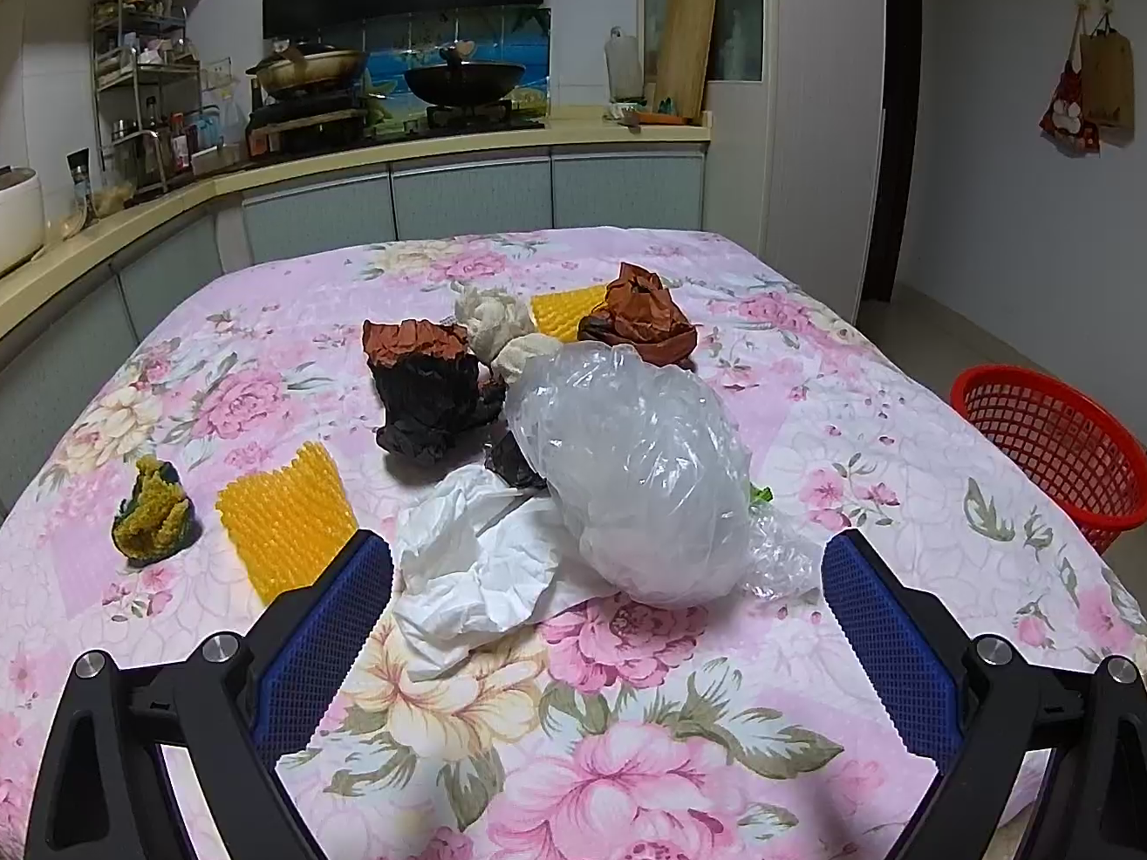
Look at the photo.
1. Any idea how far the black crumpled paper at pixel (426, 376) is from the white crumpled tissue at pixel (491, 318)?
Around 7.0 centimetres.
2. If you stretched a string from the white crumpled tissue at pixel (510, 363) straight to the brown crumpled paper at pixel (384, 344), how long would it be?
Around 7.8 centimetres.
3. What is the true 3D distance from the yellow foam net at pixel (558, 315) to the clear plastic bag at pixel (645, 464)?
Around 23.1 centimetres.
